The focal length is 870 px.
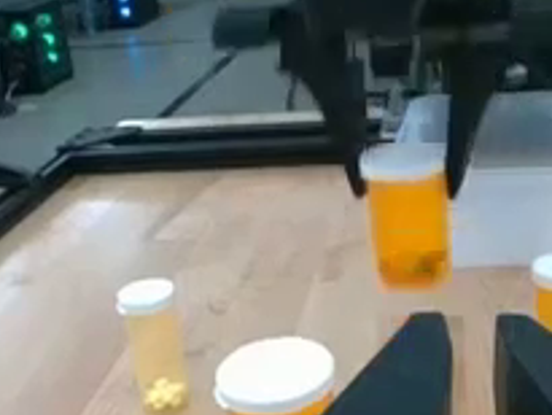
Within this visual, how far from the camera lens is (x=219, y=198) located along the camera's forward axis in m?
0.709

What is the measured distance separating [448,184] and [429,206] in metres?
0.014

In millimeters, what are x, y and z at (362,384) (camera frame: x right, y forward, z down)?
(9, 85, 17)

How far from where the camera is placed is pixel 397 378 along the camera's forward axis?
85mm

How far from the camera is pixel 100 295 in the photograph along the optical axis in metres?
0.567

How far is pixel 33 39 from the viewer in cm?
456.6

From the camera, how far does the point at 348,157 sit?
1.462 feet

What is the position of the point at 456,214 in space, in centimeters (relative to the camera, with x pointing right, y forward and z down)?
(10.7, 50.5, 0.4)

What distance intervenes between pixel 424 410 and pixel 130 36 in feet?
17.893

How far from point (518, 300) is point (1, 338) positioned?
299 mm

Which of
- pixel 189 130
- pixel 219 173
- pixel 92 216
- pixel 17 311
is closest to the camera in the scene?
pixel 17 311

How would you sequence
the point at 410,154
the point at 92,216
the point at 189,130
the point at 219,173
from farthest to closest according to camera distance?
the point at 189,130 > the point at 219,173 > the point at 92,216 > the point at 410,154

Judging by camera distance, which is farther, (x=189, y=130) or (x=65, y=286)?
(x=189, y=130)

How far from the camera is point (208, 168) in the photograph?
0.785 metres

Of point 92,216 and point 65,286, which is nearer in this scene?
point 65,286

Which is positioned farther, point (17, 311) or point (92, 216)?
point (92, 216)

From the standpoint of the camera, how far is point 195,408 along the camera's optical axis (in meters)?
0.433

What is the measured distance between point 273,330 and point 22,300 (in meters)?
0.177

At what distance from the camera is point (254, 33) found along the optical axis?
0.420 m

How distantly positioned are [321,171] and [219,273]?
19.8cm

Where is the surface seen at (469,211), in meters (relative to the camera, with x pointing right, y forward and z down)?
(0.114, 0.502, 0.002)

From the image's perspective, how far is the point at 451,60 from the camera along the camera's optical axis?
392mm

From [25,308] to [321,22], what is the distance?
0.295 m
